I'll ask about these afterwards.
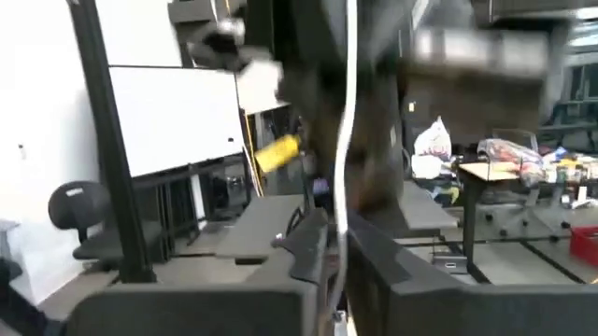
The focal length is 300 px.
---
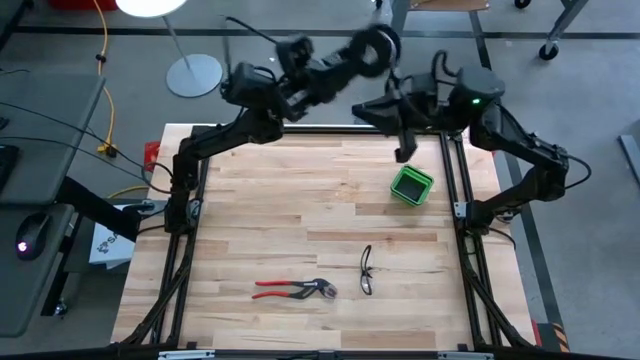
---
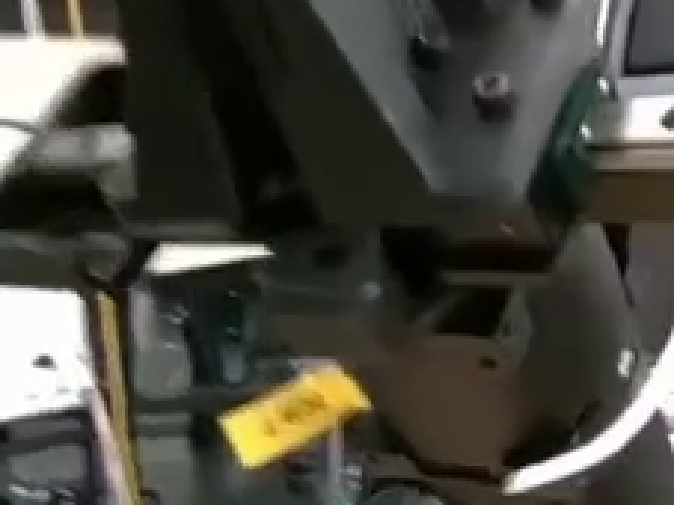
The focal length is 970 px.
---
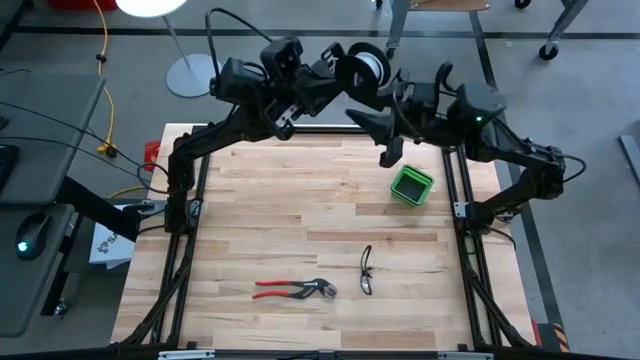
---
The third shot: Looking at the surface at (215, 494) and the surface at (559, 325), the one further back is the surface at (215, 494).
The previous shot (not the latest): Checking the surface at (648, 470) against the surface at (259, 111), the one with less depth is the surface at (259, 111).
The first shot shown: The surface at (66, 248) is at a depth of 2.6 m.
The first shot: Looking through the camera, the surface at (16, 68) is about 2.2 m away.
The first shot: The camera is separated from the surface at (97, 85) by 0.6 m.
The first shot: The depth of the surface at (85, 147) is 2.7 m.
